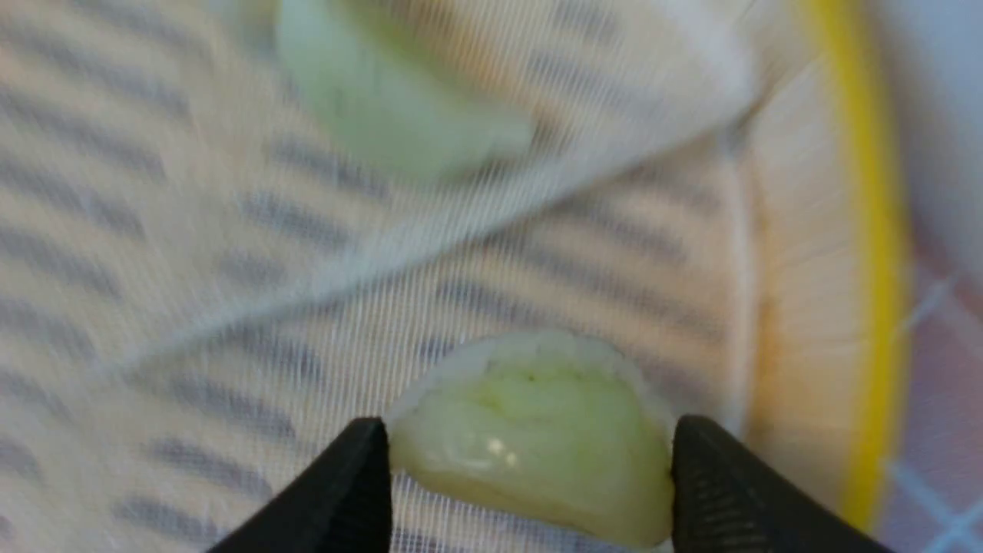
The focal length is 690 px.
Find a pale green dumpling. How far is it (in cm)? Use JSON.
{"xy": [538, 431], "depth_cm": 10.7}
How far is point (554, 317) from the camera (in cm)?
17.3
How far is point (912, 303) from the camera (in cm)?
21.0
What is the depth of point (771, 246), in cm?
16.9
